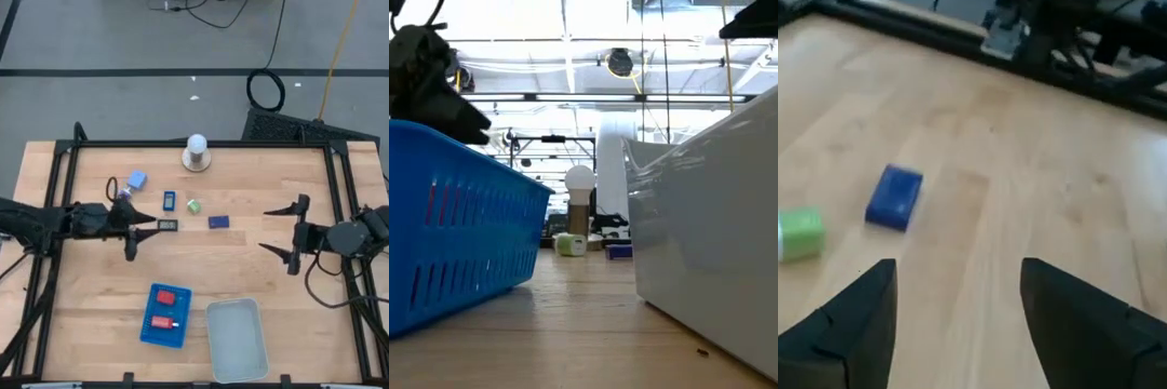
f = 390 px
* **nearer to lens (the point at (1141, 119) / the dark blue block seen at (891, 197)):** The dark blue block seen at (891, 197)
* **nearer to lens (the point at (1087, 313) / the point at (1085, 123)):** The point at (1087, 313)
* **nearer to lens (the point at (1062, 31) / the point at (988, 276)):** The point at (988, 276)
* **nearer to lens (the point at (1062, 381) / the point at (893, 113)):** The point at (1062, 381)
